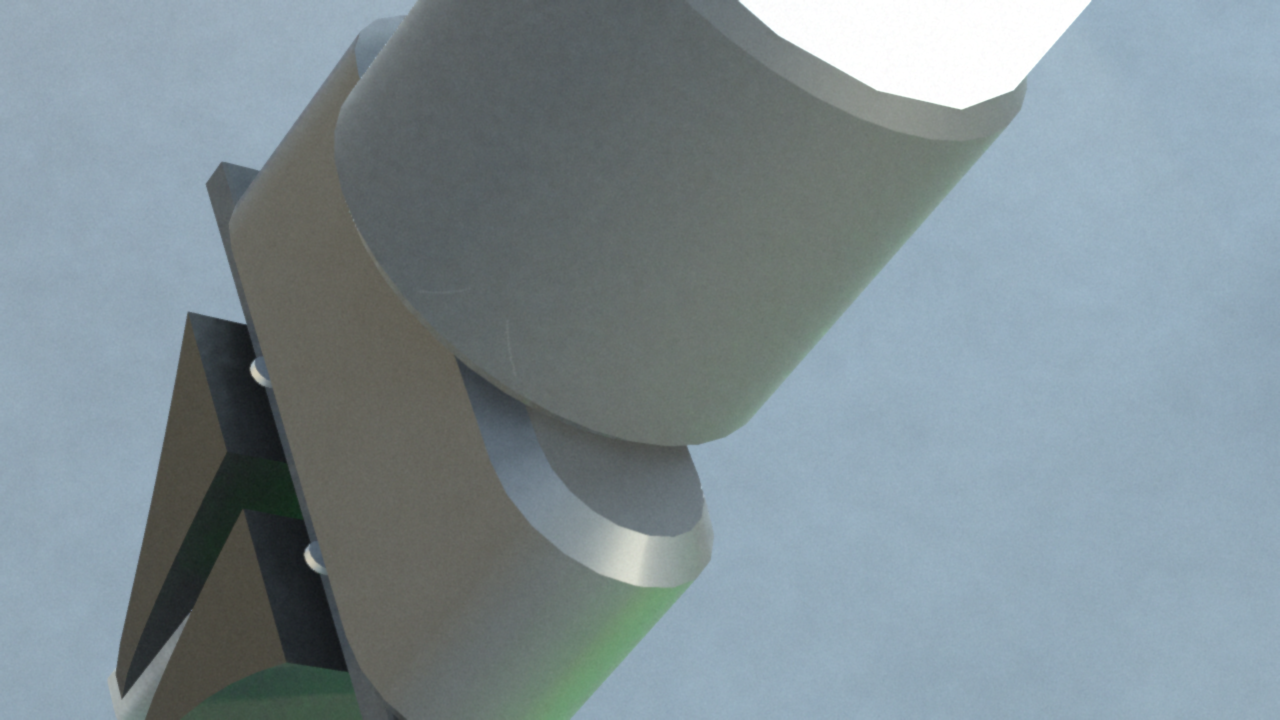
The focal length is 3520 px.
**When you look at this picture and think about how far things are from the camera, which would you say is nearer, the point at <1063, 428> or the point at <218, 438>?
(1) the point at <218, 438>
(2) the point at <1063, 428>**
(1) the point at <218, 438>

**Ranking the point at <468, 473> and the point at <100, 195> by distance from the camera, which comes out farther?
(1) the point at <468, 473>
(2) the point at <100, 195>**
(2) the point at <100, 195>

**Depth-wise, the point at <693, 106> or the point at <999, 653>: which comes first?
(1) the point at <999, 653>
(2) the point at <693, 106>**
(2) the point at <693, 106>

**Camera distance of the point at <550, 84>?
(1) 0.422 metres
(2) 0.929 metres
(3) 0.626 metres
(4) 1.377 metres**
(1) 0.422 metres

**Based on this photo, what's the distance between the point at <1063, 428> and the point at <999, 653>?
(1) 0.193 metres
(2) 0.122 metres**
(1) 0.193 metres

